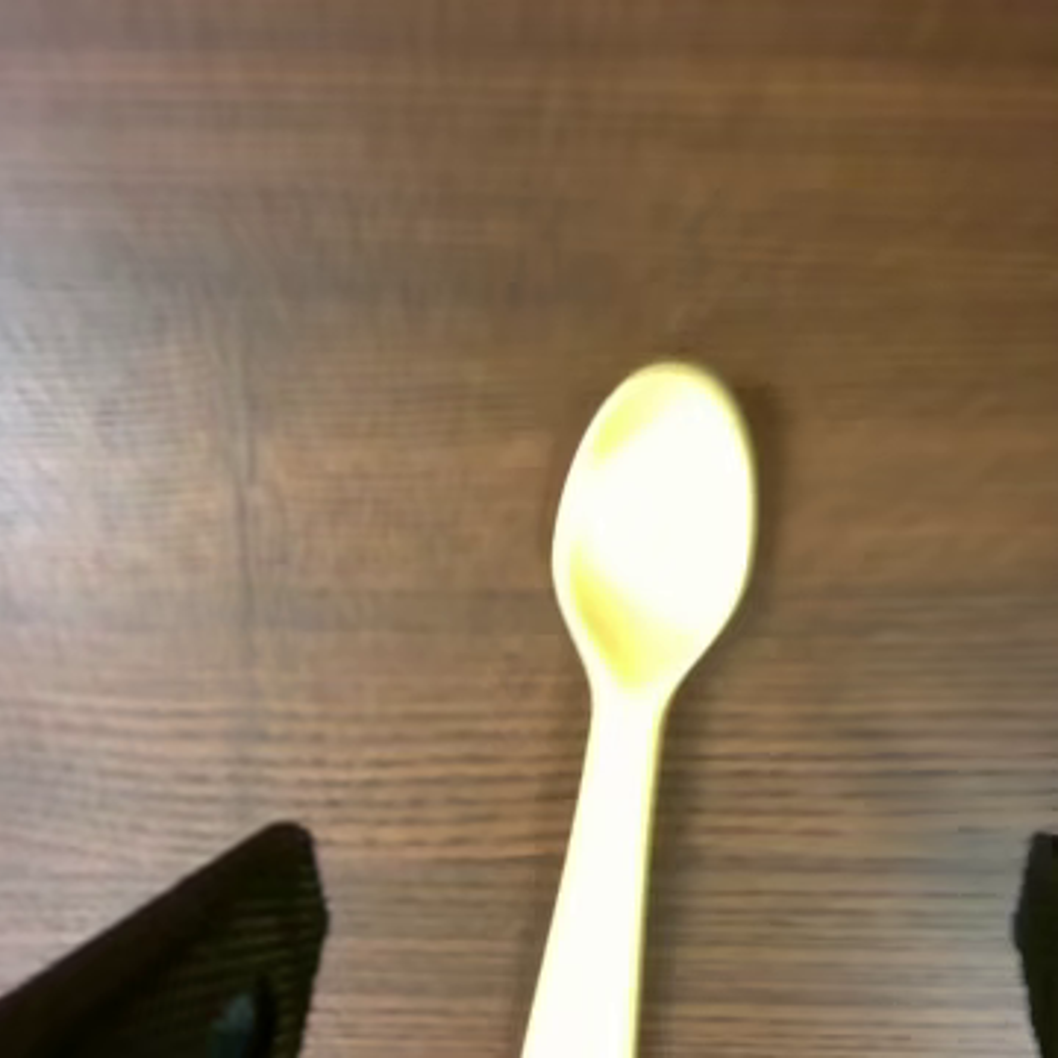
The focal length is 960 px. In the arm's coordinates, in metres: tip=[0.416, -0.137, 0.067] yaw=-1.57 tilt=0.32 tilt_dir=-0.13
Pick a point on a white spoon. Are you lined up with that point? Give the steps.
White spoon: at (653, 539)
Spot straight below the gripper: (650, 681)
Gap right in the image ≈ 0.001 m
Gap up in the image ≈ 0.025 m
Image right, in the arm's axes = (cos(yaw), sin(yaw)) = (cos(-1.57), sin(-1.57)) = (0.001, -1.000)
Image up, in the arm's axes = (-sin(yaw), cos(yaw)) = (1.000, 0.001)
Move = gap right · image right + gap up · image up = 0.001 · (0.001, -1.000) + 0.025 · (1.000, 0.001) = (0.025, -0.001) m
Target = tip + move = (0.416, -0.137) + (0.025, -0.001) = (0.441, -0.138) m
Length of the move = √(0.025² + (-0.001)²) = 0.025 m
Lined up (within 0.02 m)? 0.025 ≥ 0.02, so no
